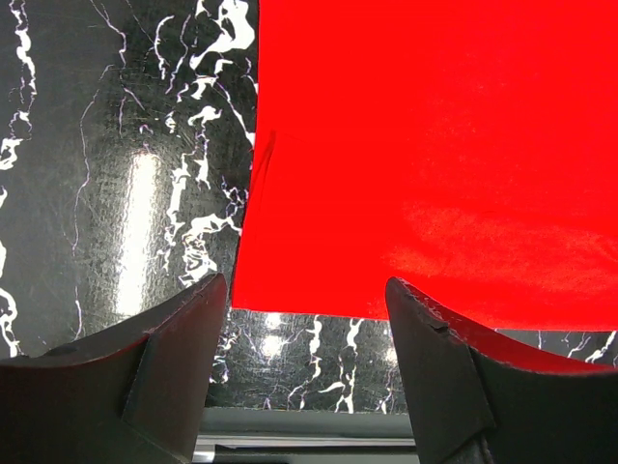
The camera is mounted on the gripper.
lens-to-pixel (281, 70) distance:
265 millimetres.
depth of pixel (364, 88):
281 millimetres.
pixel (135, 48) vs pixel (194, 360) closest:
Pixel (194, 360).
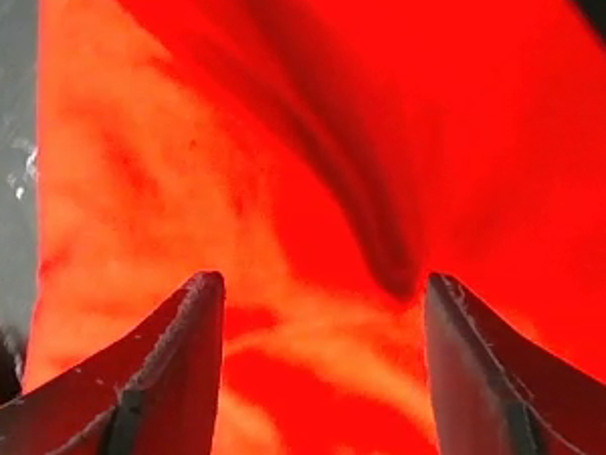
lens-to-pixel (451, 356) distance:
121 millimetres.
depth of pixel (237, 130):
153 millimetres.
